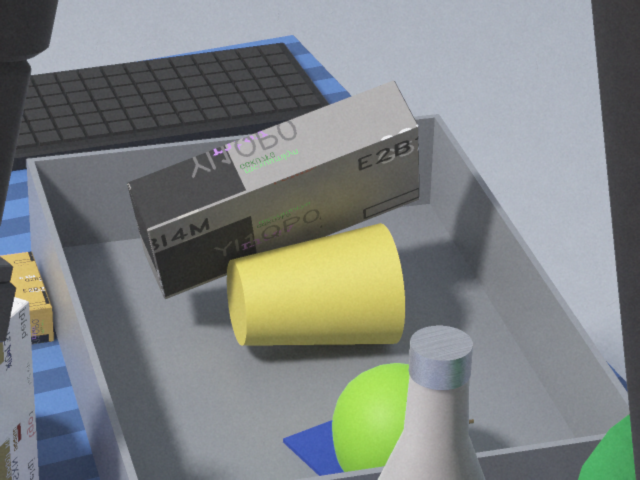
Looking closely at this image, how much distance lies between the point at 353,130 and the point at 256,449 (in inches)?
8.27

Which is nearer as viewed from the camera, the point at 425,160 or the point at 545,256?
the point at 425,160

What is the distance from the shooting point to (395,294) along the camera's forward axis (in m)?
1.397

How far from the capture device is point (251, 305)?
1385 millimetres

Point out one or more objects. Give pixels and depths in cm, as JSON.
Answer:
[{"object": "keyboard", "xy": [163, 101], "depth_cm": 170.8}, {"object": "cup", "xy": [320, 292], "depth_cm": 139.0}]

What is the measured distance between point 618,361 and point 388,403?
4.580 feet

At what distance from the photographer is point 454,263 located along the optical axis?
5.039 ft

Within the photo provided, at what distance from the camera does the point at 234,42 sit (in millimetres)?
3341

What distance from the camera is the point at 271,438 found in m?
1.353

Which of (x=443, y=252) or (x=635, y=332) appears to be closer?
(x=635, y=332)

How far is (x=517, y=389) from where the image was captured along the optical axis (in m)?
1.404

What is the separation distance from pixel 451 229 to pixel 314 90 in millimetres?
229

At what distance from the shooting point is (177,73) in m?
1.756

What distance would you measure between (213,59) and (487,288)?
38.6 cm

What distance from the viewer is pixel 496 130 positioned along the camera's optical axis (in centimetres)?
311.4

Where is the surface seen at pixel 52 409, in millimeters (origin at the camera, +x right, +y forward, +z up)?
(-170, 1379, -108)

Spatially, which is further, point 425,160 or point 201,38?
point 201,38

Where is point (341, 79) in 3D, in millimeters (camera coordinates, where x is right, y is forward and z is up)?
(32, 3241, 239)
